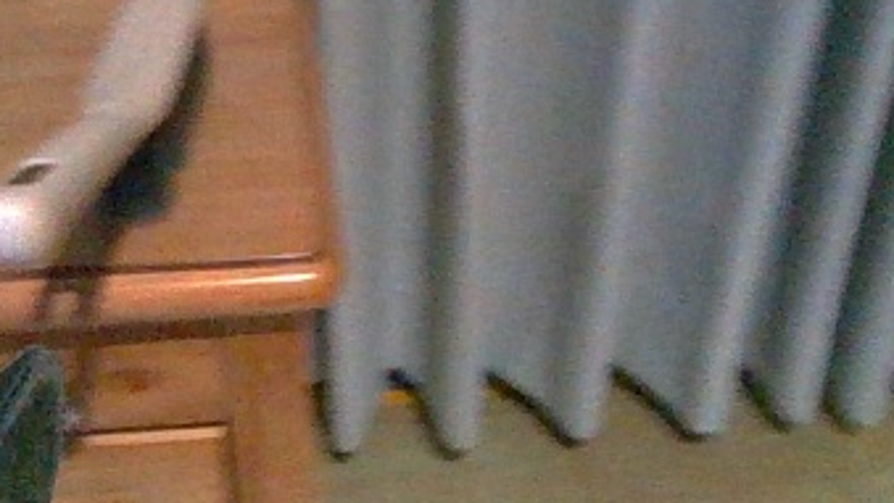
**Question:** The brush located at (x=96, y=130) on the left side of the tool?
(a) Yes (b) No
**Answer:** (a)

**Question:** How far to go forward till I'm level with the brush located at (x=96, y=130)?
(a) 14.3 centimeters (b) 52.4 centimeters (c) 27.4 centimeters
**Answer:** (c)

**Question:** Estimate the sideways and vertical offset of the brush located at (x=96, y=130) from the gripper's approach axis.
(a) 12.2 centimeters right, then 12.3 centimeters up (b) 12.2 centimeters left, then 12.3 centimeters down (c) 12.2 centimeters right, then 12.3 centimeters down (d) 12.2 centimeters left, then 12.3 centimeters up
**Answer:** (b)

